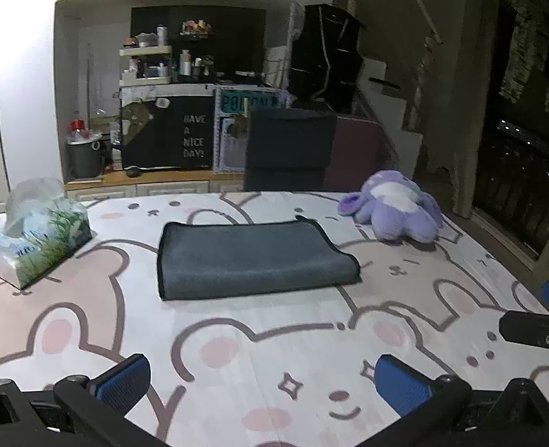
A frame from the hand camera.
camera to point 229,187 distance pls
approx. 226.4 cm

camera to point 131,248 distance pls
approx. 52.7 cm

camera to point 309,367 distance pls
approx. 35.9 cm

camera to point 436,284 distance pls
approx. 53.8 cm

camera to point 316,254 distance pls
approx. 55.1 cm

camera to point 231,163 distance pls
approx. 222.4 cm

